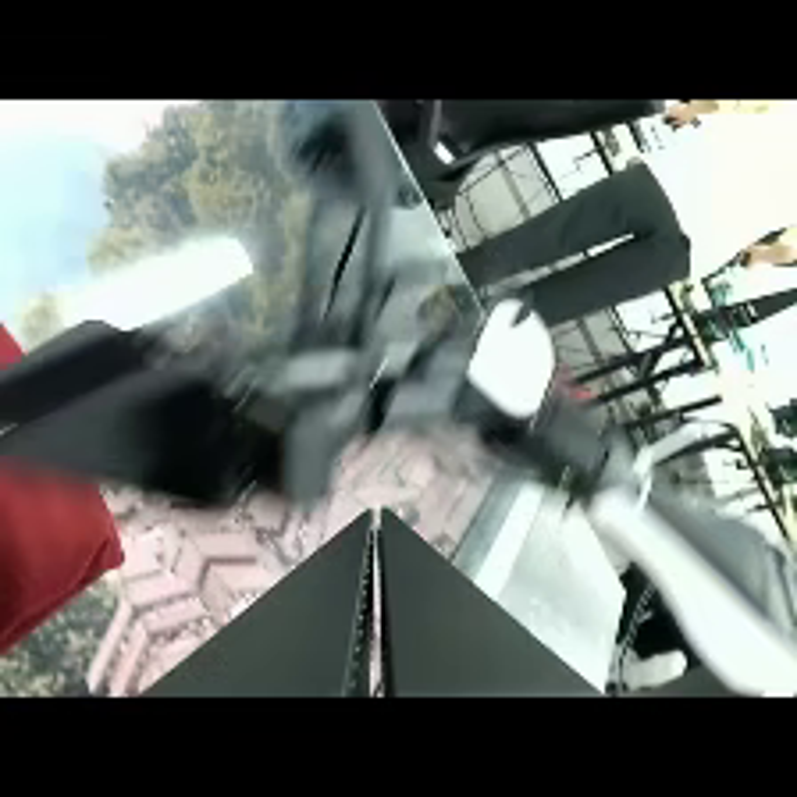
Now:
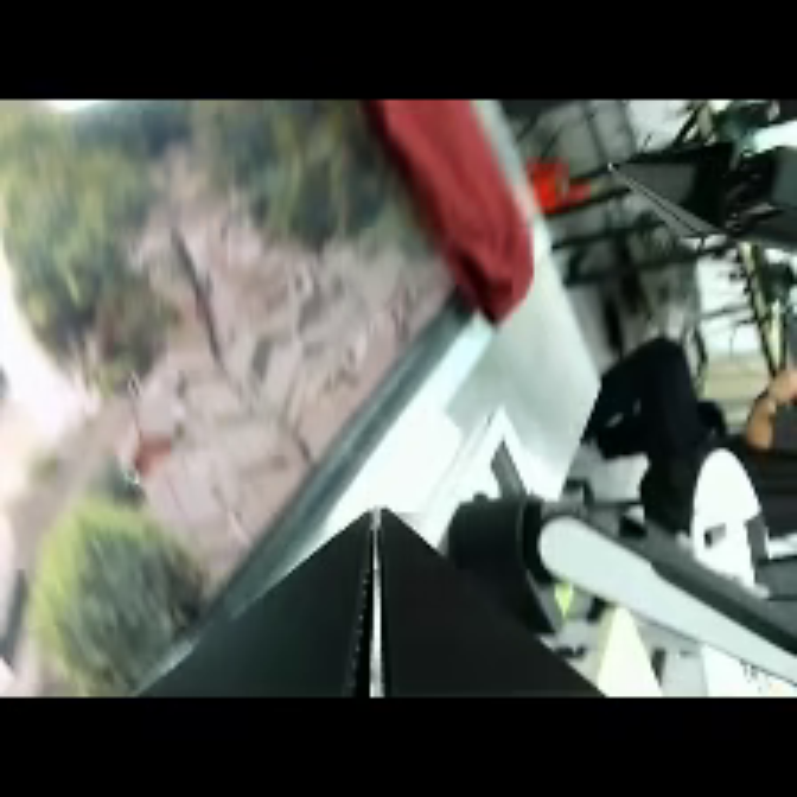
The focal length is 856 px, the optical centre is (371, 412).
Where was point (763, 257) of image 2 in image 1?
[763, 444]
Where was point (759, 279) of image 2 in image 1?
[764, 466]
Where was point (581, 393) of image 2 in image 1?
[607, 599]
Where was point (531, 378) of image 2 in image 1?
[558, 591]
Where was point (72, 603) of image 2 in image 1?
out of view
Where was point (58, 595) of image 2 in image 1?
out of view
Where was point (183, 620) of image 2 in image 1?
out of view
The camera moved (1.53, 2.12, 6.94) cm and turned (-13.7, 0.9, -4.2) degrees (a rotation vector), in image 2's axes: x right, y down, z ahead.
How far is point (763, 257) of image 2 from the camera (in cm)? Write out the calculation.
Match in image 1: (763, 444)
Lens distortion: small
Without the rotation = (763, 444) rotated by (13.7, -0.9, 4.2) degrees = (757, 266)
Parallax in y = 266 − 257 = 9 px, too small to triangulate
Depth by eye ≈ 265.8 cm
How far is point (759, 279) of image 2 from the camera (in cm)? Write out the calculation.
Match in image 1: (764, 466)
Lens distortion: small
Without the rotation = (764, 466) rotated by (13.7, -0.9, 4.2) degrees = (754, 289)
Parallax in y = 289 − 279 = 10 px
Pixels from centre = 289 − 412 = -123 px
Depth = (focal length × move down − pixels from centre × move ahead) ÷ parallax = (856 × 2.12 − (-123) × 6.94) ÷ 10 = (1814.72 − (-853.62)) ÷ 10 = 2668.34 ÷ 10 = 266.8 cm
